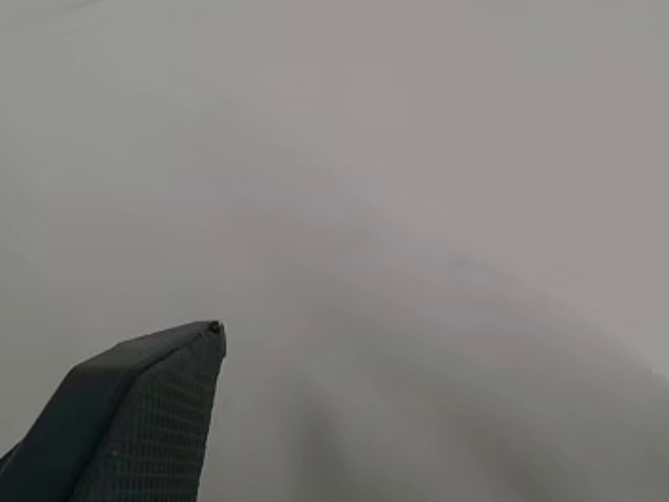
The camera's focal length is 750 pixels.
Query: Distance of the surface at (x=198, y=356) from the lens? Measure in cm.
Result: Approximately 9.2 cm.
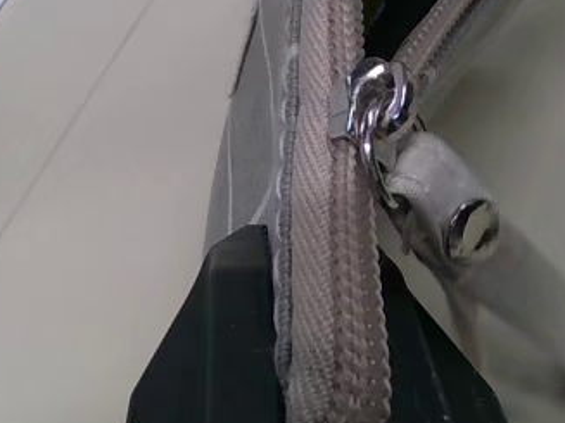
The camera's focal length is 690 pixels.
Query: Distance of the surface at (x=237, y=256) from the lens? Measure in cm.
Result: Approximately 7.8 cm.
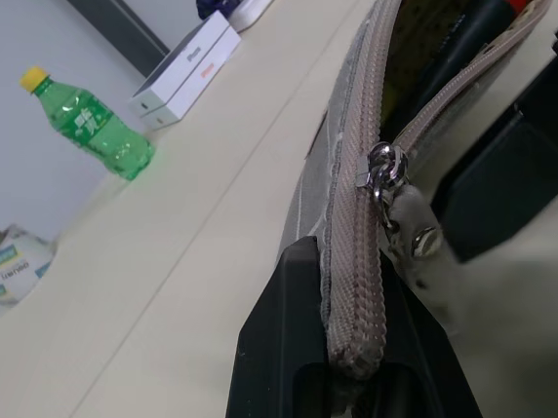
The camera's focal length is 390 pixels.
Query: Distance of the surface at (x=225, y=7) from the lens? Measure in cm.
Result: Approximately 59.3 cm.
